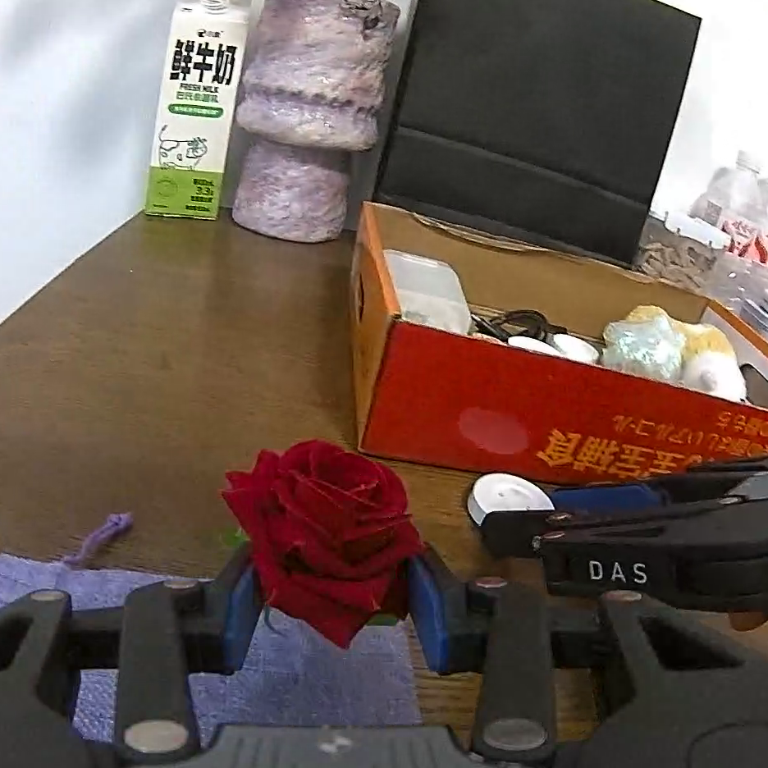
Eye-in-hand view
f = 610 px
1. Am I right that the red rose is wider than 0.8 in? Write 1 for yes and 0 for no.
1
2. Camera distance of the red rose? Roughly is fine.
5 in
